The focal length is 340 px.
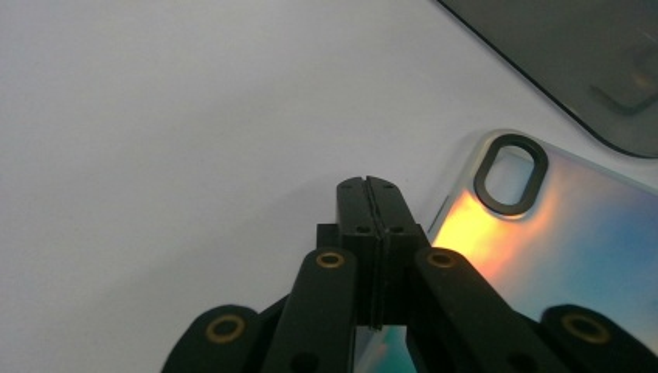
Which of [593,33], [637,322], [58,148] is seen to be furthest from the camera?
[593,33]

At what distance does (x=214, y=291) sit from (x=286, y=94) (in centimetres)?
8.3

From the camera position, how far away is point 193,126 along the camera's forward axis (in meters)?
0.14

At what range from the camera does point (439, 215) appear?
0.12 meters

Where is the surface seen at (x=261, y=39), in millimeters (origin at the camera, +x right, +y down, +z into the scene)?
(-32, -69, 157)

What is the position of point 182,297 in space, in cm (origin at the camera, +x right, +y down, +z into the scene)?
(-4.7, 3.5, 10.7)

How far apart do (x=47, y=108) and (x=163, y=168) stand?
64 mm

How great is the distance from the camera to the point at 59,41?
0.16m

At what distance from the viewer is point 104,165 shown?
12.9 centimetres

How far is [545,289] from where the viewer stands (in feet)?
0.35

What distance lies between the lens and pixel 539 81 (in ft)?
0.46

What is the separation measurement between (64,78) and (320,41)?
11.6 cm

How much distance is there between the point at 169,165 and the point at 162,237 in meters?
0.03

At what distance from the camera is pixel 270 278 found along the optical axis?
0.11 m

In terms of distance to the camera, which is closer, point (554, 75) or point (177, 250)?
point (177, 250)

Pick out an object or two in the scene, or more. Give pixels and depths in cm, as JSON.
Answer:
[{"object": "case", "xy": [561, 226], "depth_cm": 11.6}]

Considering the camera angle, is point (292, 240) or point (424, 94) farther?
point (424, 94)

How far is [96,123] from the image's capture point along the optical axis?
0.450 feet
